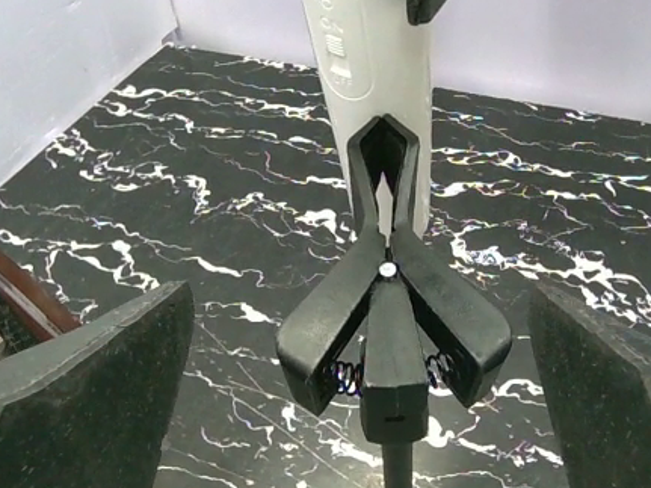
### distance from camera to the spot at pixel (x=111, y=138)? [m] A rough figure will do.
0.71

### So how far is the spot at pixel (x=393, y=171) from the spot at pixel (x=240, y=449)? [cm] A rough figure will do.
33

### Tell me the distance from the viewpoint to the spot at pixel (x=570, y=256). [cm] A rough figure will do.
53

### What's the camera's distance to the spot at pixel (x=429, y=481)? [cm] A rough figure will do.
41

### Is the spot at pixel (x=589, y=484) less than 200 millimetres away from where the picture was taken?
Yes

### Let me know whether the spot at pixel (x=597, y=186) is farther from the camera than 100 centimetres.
No

